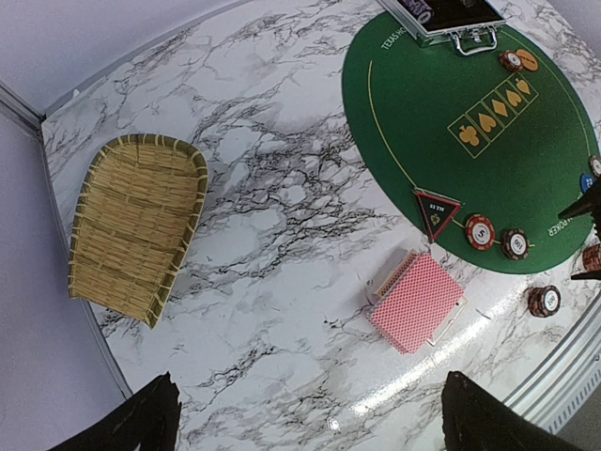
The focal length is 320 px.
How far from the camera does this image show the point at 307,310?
0.336 m

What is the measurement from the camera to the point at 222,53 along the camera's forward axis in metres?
0.402

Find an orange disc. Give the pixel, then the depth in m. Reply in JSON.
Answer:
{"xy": [527, 59], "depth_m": 0.420}

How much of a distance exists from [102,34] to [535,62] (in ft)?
2.412

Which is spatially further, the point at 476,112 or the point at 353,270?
the point at 476,112

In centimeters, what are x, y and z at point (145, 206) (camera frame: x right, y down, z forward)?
(-19.4, -3.1, 34.7)

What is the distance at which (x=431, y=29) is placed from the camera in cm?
38.6

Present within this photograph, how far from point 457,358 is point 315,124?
334mm

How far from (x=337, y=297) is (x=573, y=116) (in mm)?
529

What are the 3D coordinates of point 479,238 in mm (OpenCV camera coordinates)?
(208, 8, 343)

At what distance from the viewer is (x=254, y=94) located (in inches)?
15.23

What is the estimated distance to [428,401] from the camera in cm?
31.6

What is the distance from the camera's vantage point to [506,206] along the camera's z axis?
0.363 meters

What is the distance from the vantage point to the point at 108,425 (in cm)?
5.9

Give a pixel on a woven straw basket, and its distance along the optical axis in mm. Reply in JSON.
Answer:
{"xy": [136, 225], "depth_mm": 341}

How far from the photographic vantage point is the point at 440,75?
40.2 cm

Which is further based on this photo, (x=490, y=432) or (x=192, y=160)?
(x=192, y=160)

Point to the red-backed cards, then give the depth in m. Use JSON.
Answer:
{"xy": [416, 301], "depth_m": 0.305}

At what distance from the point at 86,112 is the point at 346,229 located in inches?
16.59

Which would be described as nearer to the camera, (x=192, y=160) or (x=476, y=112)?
(x=192, y=160)
